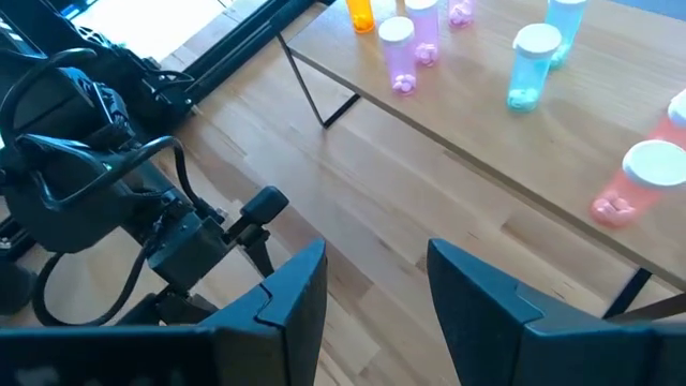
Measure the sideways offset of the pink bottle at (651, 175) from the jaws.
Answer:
Around 13.7 centimeters right.
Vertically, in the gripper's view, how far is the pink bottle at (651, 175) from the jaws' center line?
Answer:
0.5 centimeters up.
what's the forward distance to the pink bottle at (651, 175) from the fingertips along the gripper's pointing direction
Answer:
I'd say 6.6 centimeters.
